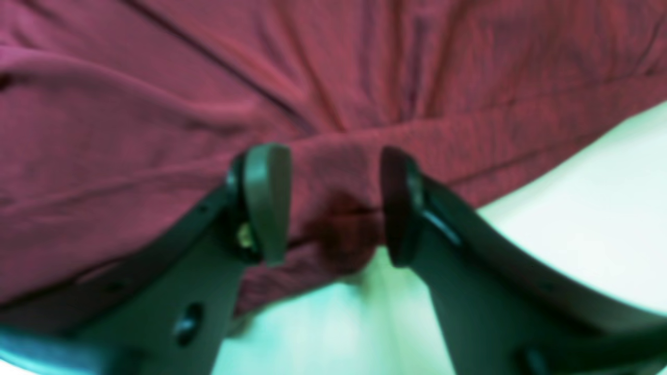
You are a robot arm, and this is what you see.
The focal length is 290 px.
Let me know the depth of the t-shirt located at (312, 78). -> About 0.154 metres
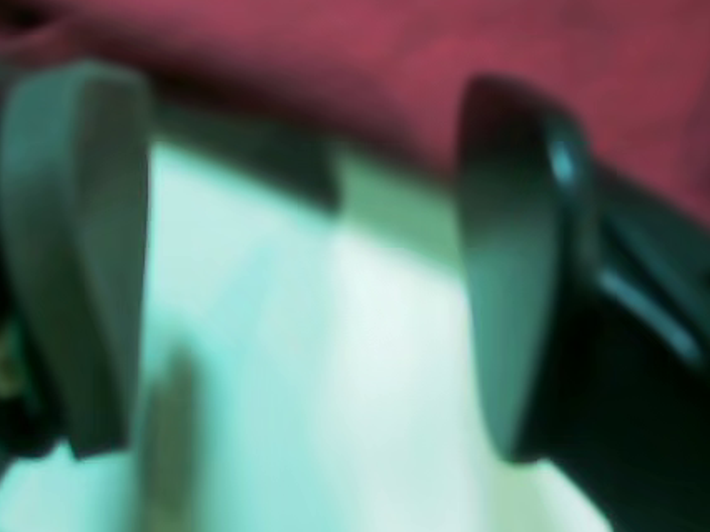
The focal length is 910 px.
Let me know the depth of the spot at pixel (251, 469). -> About 0.140 metres
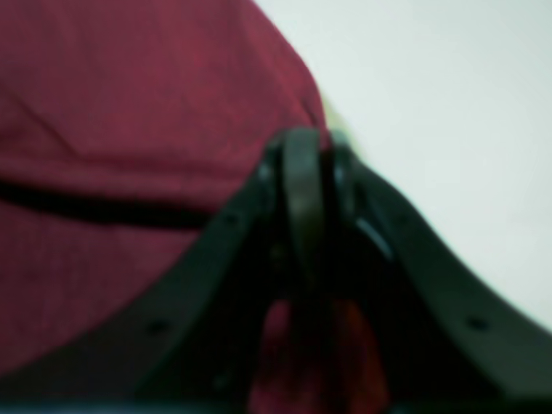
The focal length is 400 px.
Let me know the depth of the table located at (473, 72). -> About 0.176 metres
